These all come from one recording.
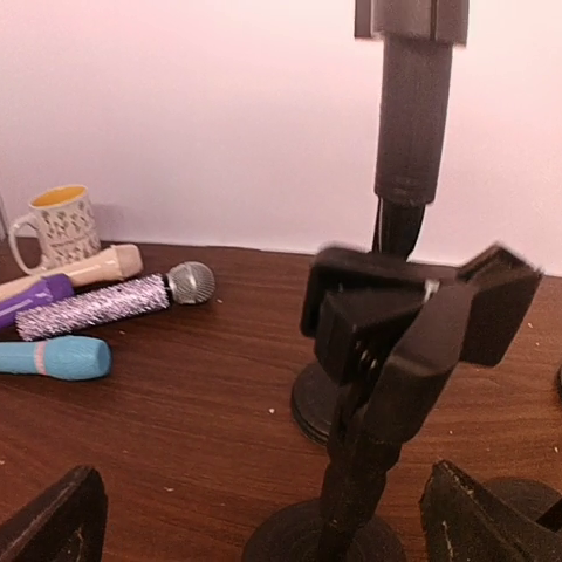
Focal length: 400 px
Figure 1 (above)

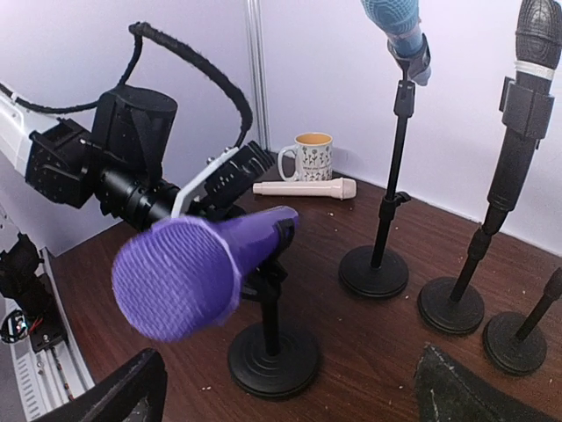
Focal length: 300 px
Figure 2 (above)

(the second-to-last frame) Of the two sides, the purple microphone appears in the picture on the left.
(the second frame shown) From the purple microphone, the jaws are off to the right as seen in the photo.
